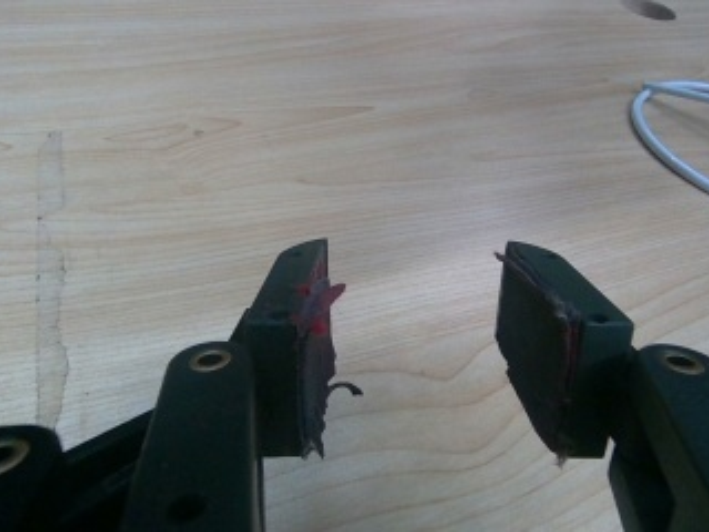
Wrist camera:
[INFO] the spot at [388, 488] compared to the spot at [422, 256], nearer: spot at [388, 488]
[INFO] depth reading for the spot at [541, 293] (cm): 8.5
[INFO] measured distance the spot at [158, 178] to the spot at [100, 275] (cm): 5.5
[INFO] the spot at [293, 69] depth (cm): 28.3
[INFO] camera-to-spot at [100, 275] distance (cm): 17.5
